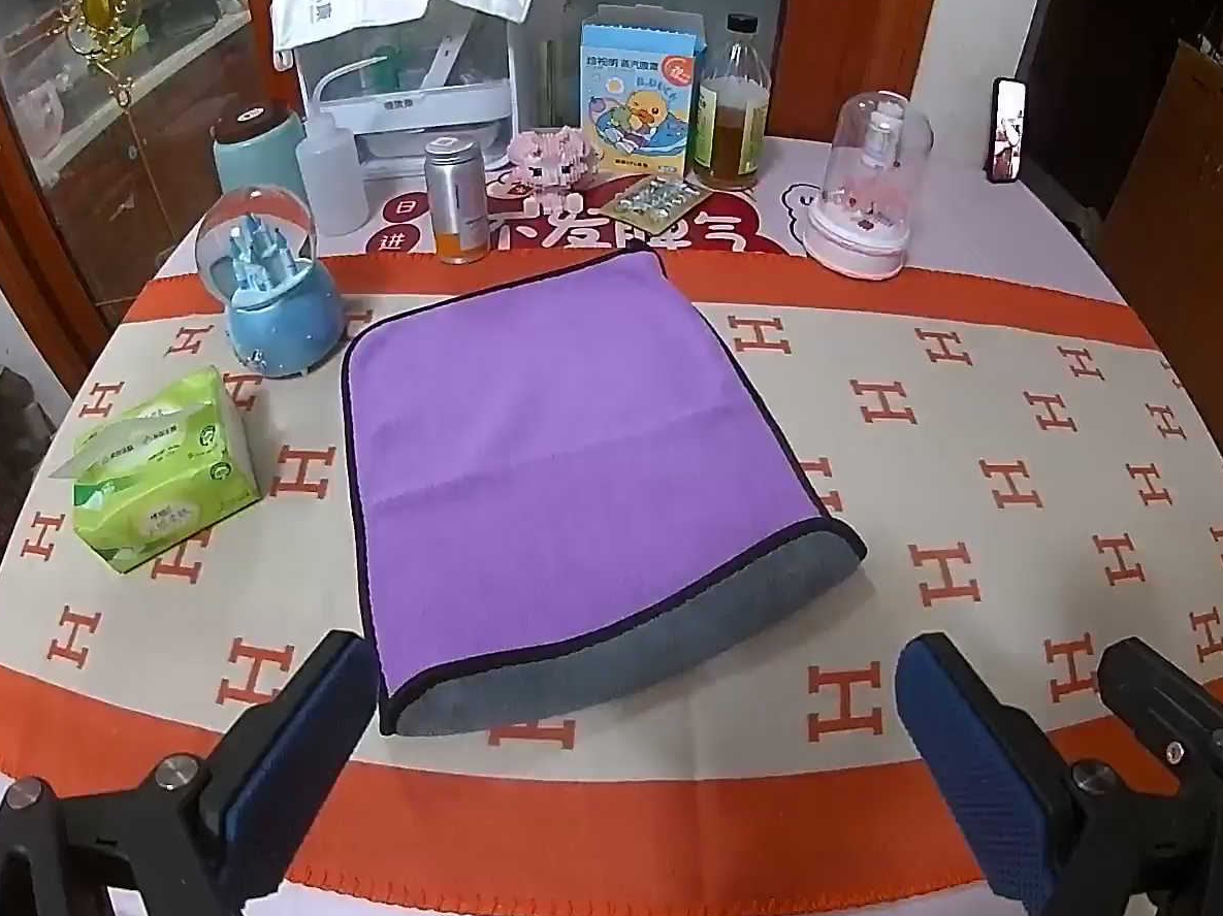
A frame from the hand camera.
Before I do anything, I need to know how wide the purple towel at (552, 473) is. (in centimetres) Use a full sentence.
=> From the image, the width of the purple towel at (552, 473) is estimated at 29.4 centimeters.
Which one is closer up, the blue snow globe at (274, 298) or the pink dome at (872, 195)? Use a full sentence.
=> For the blue snow globe at (274, 298) versus the pink dome at (872, 195), closer to the camera is the blue snow globe.
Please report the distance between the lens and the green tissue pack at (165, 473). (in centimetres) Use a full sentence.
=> The camera's distance to the green tissue pack at (165, 473) comes out to 32.9 centimeters.
